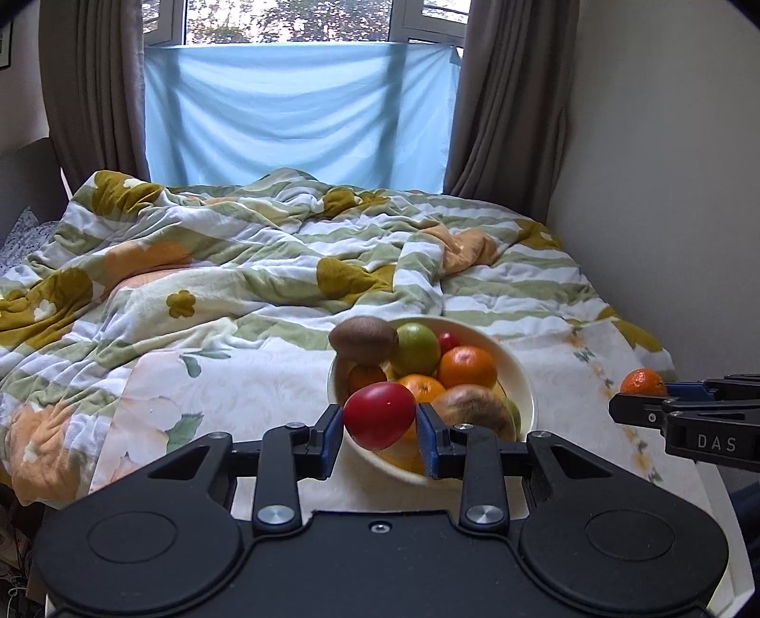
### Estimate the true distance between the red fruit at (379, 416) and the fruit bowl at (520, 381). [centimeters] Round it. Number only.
24

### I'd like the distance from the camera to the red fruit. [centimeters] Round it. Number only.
14

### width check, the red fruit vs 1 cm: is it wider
yep

